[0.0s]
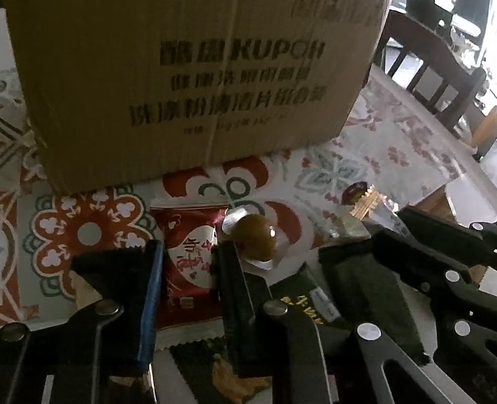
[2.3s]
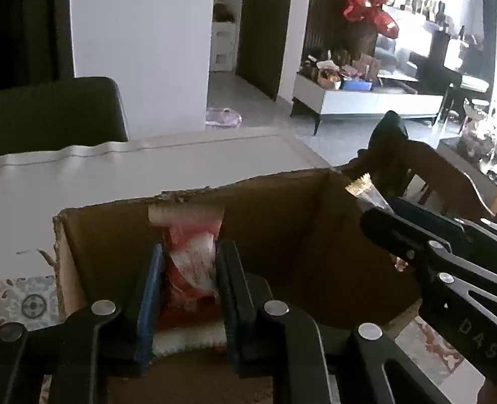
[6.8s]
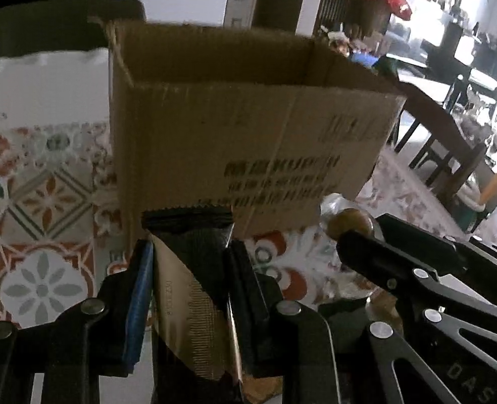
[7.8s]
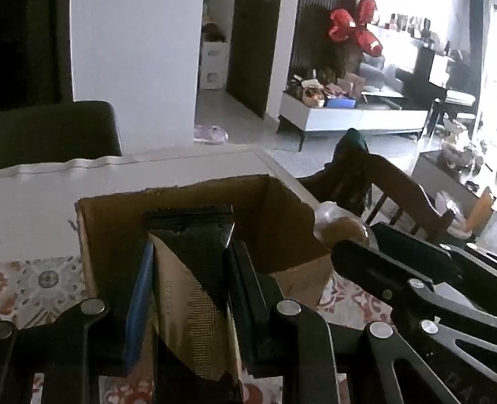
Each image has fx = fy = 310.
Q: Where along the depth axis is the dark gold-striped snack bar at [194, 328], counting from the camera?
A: Somewhere near 107 millimetres.
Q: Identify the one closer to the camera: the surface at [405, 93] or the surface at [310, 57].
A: The surface at [310, 57], it seems.
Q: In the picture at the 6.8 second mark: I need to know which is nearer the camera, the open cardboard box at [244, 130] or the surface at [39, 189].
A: The open cardboard box at [244, 130] is in front.
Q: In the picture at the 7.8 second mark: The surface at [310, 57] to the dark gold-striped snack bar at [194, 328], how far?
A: The distance is about 2791 millimetres.
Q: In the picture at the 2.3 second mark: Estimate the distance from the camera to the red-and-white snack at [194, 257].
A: The depth is 126 millimetres.
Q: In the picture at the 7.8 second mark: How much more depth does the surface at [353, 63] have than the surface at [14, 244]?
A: Roughly 2162 millimetres.
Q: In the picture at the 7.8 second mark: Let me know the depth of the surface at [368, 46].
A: It's about 2285 millimetres away.
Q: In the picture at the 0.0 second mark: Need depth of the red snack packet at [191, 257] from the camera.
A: The depth is 117 millimetres.
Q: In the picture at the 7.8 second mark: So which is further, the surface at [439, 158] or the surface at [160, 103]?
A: The surface at [439, 158] is further away.
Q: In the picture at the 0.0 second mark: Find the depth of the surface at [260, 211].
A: 203 millimetres.
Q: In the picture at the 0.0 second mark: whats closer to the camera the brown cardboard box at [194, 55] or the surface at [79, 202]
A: The brown cardboard box at [194, 55], it seems.
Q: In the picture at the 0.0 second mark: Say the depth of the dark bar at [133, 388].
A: About 113 millimetres.
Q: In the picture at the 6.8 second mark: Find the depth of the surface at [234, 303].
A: Depth: 96 millimetres.
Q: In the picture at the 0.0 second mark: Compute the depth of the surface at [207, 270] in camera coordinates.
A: The camera is 116 millimetres from the surface at [207, 270].
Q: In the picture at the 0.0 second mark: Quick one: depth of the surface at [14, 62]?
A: 257 millimetres, roughly.
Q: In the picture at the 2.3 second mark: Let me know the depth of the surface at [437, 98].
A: Approximately 2940 millimetres.
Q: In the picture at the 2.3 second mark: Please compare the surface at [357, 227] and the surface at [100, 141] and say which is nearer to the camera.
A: The surface at [357, 227], I think.
